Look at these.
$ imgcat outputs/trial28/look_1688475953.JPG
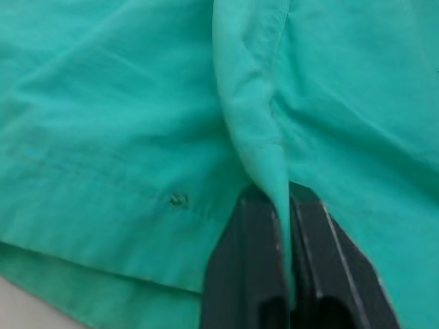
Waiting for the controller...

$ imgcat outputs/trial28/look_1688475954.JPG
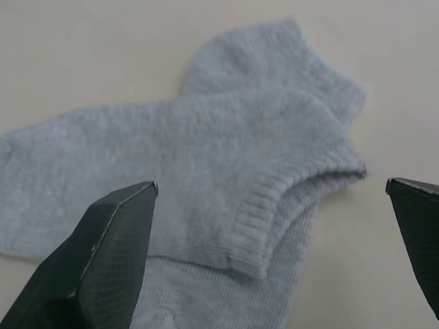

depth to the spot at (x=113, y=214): 7 cm
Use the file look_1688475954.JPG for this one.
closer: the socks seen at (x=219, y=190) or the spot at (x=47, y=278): The spot at (x=47, y=278)
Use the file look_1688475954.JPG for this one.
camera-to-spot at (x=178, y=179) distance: 14 cm
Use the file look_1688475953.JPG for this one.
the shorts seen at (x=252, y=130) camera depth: 8 cm
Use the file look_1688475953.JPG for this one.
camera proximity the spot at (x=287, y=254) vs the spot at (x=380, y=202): The spot at (x=287, y=254)
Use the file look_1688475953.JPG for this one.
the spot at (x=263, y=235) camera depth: 6 cm
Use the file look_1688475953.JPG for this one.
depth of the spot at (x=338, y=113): 11 cm
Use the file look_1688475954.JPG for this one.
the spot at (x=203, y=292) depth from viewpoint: 12 cm
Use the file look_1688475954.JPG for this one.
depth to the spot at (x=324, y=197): 13 cm
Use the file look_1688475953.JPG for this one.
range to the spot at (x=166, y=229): 9 cm
